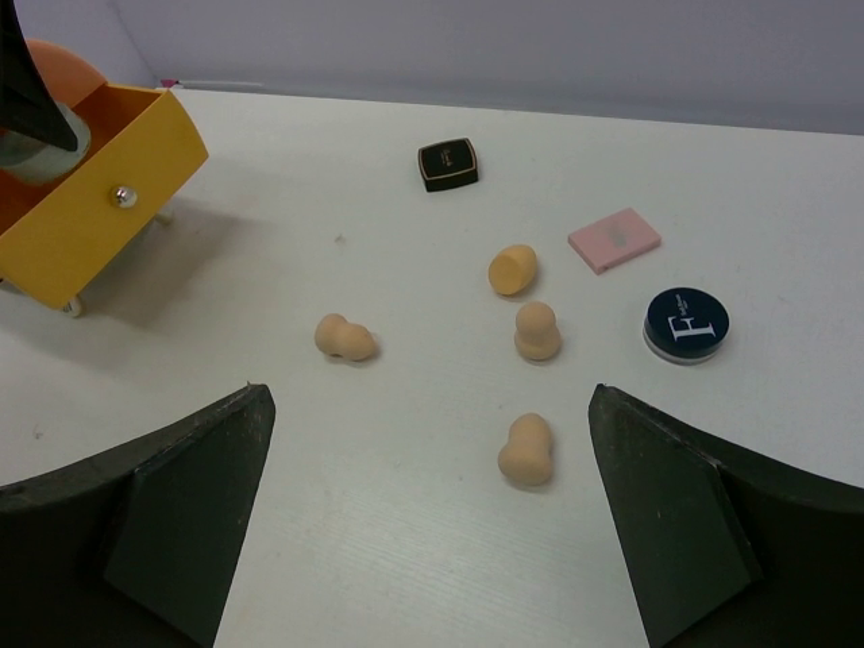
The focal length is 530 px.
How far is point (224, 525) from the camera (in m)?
0.117
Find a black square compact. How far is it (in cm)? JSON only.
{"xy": [446, 162], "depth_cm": 61.3}
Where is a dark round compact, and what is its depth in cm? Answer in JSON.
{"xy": [687, 323], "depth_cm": 43.3}
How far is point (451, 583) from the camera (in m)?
0.373
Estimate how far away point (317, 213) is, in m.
0.627
